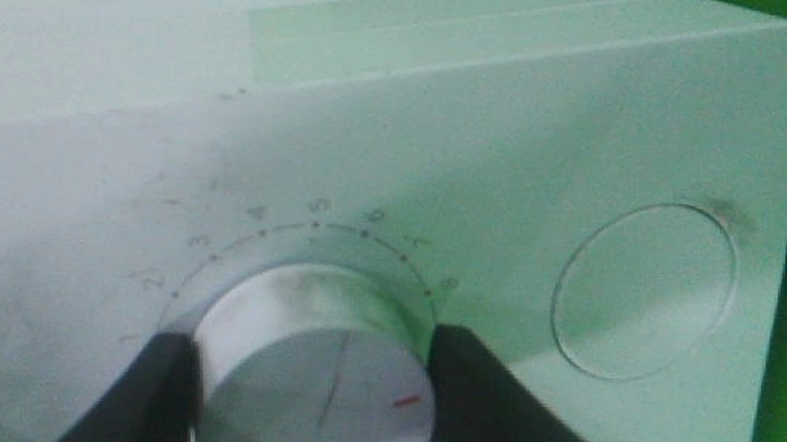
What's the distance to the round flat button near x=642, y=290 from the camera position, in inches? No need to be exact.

I'd say 5 in.

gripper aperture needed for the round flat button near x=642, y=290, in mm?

35 mm or so.

